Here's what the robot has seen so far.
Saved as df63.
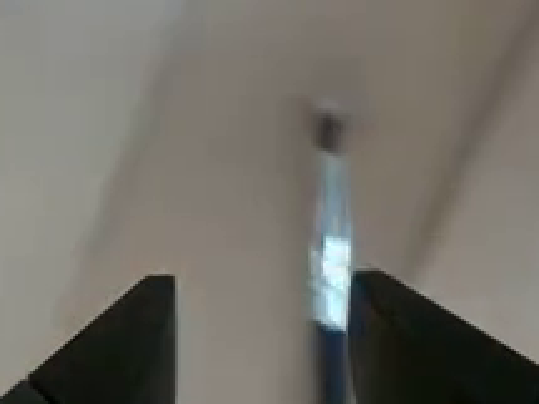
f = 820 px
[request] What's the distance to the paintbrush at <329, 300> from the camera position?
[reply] roughly 15 cm
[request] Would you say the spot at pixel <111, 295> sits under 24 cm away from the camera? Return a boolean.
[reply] true
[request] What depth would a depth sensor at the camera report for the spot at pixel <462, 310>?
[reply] roughly 15 cm
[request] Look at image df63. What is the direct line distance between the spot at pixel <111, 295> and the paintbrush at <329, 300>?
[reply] roughly 4 cm
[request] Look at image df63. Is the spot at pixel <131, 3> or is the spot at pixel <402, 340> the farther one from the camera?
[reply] the spot at pixel <131, 3>
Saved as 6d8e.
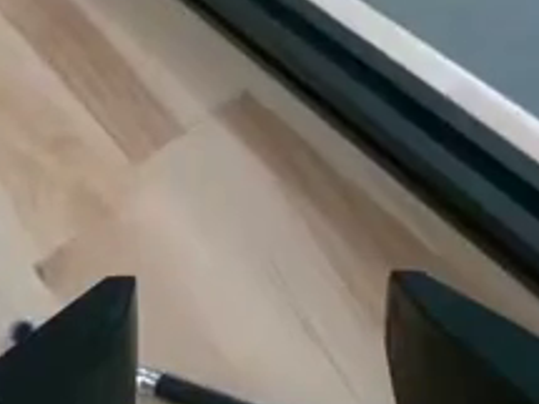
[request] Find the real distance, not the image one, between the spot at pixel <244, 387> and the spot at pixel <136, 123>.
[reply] roughly 10 cm
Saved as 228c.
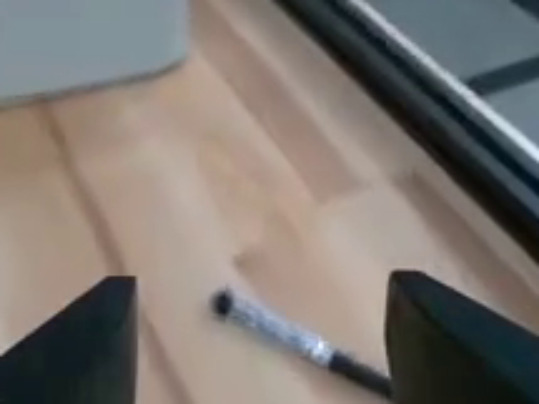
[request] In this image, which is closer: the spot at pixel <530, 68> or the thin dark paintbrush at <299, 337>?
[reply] the thin dark paintbrush at <299, 337>
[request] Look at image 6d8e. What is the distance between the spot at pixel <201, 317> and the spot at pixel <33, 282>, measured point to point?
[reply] roughly 6 cm
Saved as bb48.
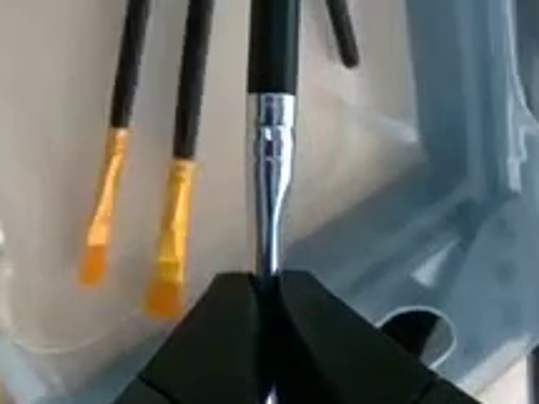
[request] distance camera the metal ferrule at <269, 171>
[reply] roughly 10 cm
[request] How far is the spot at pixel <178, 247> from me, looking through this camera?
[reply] roughly 22 cm
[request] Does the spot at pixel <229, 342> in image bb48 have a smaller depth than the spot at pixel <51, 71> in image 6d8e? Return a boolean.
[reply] true
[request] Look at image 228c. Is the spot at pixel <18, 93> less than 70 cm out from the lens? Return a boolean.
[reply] true
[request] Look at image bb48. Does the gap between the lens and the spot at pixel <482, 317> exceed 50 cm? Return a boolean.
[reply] false
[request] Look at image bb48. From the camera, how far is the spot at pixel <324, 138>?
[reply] roughly 25 cm
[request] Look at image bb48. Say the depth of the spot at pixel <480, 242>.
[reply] roughly 27 cm
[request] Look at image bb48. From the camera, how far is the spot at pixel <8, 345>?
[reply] roughly 20 cm
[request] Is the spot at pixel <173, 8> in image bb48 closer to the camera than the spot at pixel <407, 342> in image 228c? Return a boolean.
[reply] false
